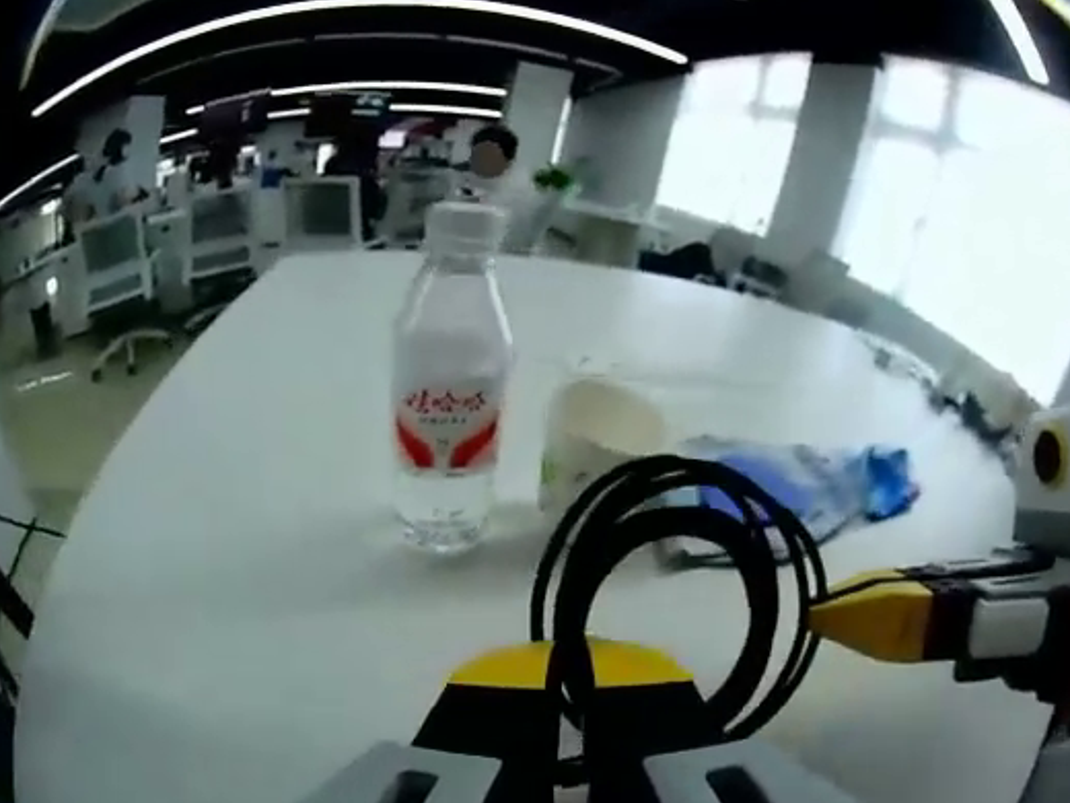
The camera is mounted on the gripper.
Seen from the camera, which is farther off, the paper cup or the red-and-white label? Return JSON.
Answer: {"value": "paper cup"}
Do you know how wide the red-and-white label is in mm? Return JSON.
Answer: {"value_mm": 46}
